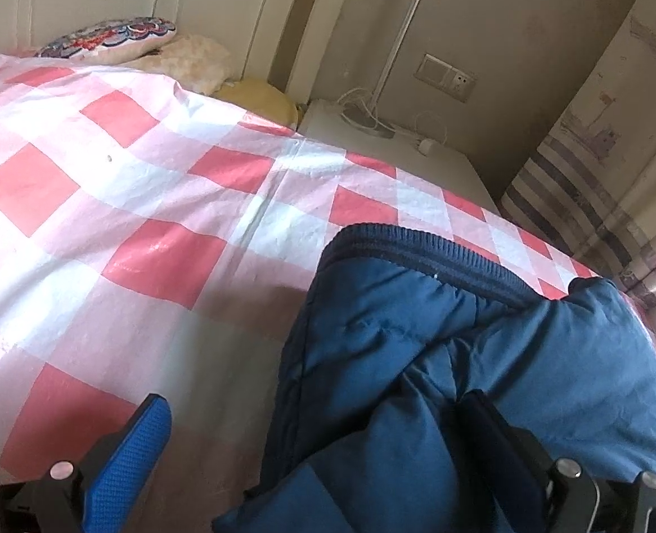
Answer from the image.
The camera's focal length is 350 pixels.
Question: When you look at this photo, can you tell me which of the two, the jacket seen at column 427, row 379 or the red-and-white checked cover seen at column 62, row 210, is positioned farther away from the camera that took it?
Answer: the red-and-white checked cover

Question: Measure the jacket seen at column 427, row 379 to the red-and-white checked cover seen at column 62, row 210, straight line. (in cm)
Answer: approx. 22.0 cm

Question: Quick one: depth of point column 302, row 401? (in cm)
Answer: approx. 10.5 cm

